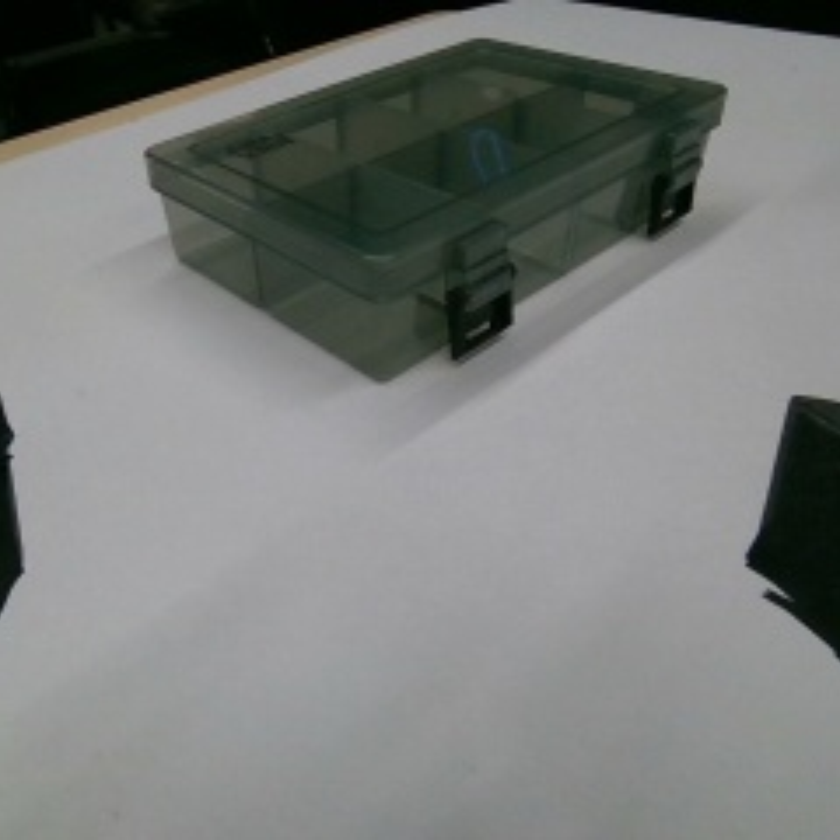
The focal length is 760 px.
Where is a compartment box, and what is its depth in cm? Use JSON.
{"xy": [383, 204], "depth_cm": 26.2}
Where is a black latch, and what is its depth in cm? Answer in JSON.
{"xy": [481, 271], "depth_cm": 23.6}
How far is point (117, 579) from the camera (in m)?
0.190
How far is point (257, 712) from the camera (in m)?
0.161
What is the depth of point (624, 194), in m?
0.286
